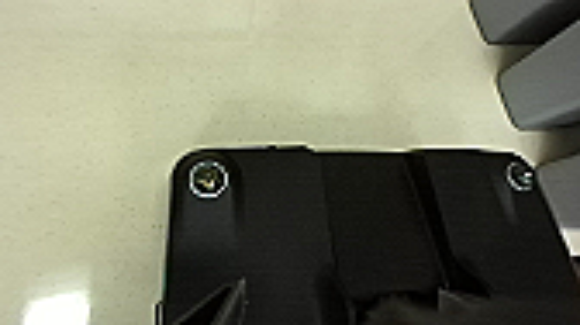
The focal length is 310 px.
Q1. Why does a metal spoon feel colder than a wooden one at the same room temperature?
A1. Metal conducts heat away from your hand faster than wood does.

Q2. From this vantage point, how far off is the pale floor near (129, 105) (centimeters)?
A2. 76.1 centimeters.

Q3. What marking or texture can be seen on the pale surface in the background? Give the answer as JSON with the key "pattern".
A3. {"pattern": "small speckles"}

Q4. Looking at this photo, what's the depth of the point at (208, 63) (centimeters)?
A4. 83.0 centimeters.

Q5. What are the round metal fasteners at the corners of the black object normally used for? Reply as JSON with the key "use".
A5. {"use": "holding parts together"}

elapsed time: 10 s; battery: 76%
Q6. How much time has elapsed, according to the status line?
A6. 10 s

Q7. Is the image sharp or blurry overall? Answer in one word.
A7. Blurry

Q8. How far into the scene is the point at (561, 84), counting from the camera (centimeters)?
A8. 85.3 centimeters.

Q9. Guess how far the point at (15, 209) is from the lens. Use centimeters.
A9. 66.8 centimeters.

